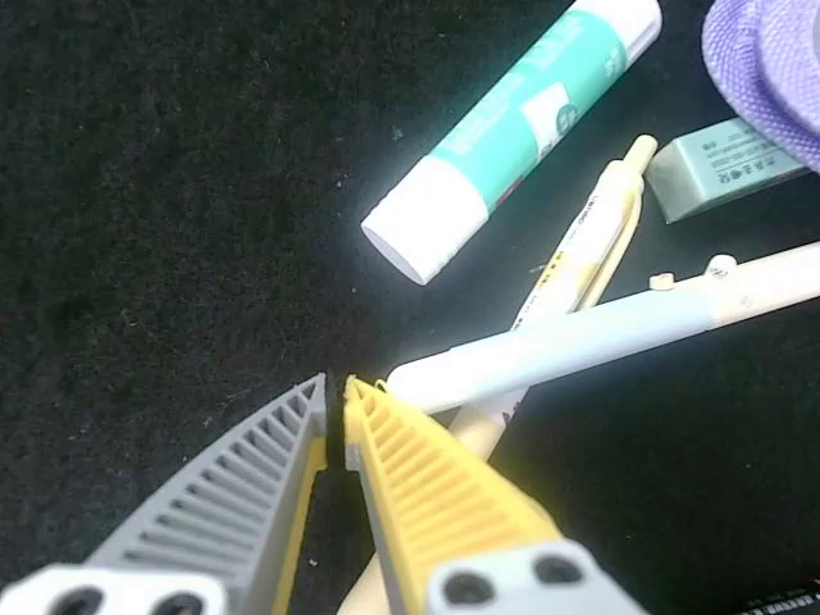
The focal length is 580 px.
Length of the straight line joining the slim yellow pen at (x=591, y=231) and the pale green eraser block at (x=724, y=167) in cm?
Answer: 3.2 centimeters
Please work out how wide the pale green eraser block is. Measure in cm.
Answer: 1.7 centimeters
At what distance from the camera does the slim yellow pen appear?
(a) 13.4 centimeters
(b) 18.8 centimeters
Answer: a
